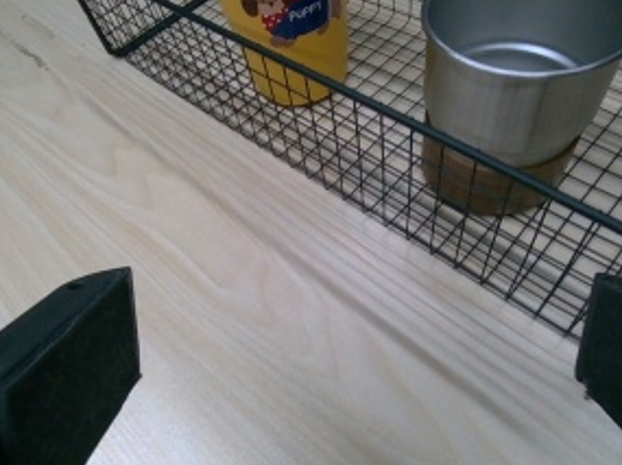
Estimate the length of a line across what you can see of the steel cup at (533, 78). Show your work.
Real span: about 6.5 cm
Edges: (424, 78), (612, 78)
Span in pixels = 612 - 424 = 188 px
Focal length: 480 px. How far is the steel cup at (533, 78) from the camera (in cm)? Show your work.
Depth = focal length * real span / span in pixels = 480 * 6.5 / 188 = 16.6 cm
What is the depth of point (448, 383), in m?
0.19
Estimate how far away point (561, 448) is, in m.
0.17
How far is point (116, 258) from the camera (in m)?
0.25
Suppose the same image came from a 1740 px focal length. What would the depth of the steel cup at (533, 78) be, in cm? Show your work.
Depth = focal length * real span / span in pixels = 1740 * 6.5 / 188 = 60.2 cm
